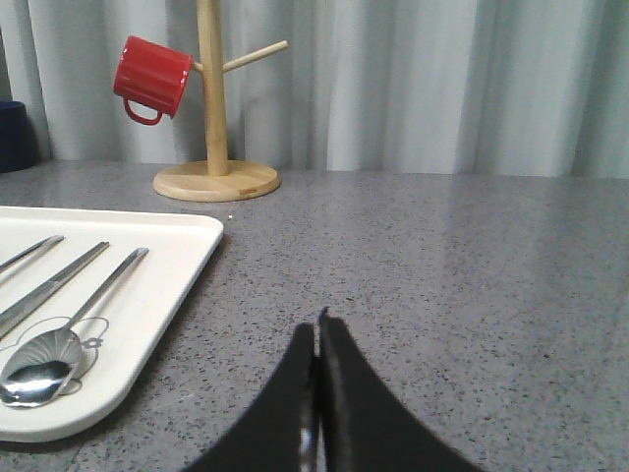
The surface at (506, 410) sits 24.3 centimeters from the camera.
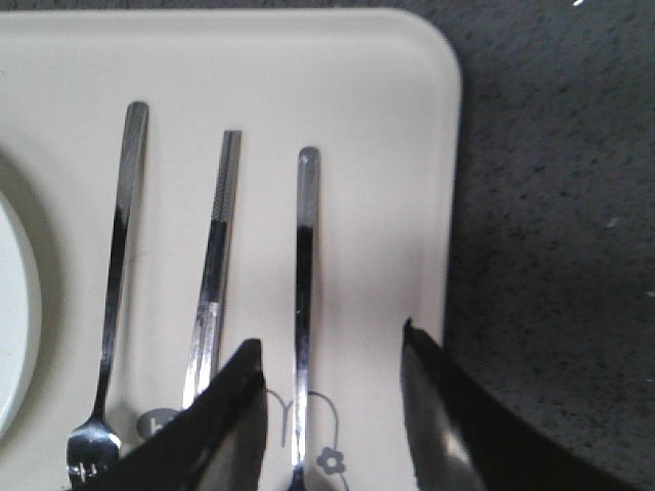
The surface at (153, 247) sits 22.8 centimeters from the camera.
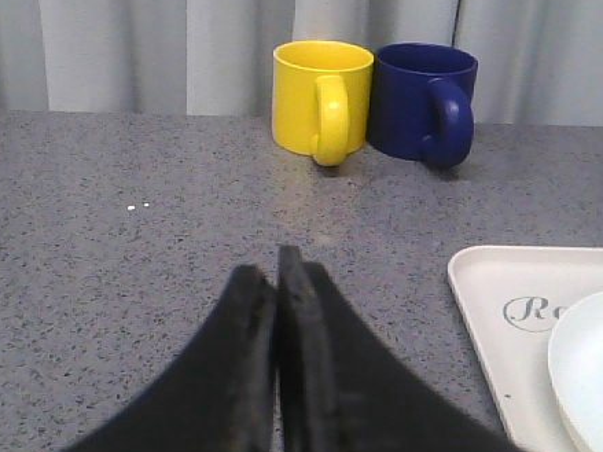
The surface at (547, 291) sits 43.4 centimeters from the camera.
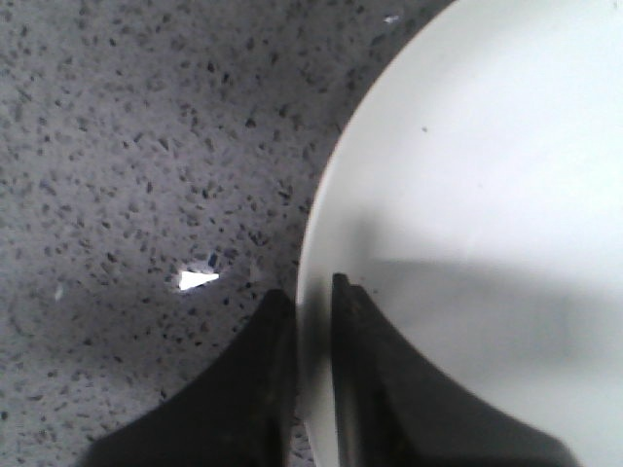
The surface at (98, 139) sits 12.7 centimeters from the camera.
